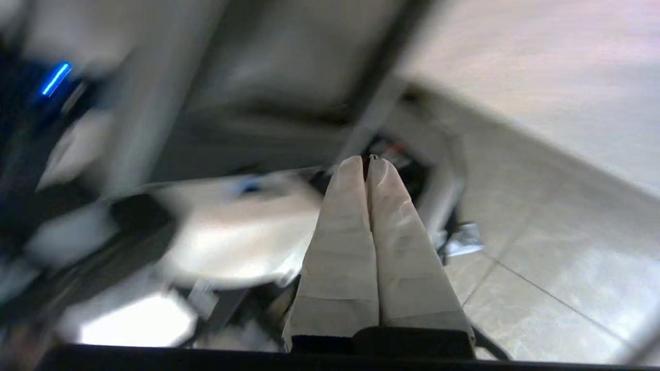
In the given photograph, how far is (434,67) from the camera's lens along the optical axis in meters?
0.339

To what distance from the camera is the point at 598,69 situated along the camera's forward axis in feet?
0.934

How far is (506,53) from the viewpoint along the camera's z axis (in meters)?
0.310

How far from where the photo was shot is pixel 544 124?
0.305m

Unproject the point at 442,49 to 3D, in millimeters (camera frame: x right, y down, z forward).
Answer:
(111, -137, 333)

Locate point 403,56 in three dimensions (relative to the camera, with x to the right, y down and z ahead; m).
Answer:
(0.075, -0.136, 0.348)

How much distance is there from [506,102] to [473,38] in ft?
0.228

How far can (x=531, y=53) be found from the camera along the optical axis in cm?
30.2

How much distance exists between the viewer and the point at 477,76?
323mm

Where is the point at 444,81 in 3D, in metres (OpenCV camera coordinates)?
(0.114, -0.107, 0.337)

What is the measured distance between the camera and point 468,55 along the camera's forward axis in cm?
32.4

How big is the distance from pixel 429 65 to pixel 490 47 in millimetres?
57

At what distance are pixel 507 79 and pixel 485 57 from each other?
0.094 ft

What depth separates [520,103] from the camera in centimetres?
31.1

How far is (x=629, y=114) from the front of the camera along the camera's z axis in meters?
0.281

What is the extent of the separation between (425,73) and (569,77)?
126 mm
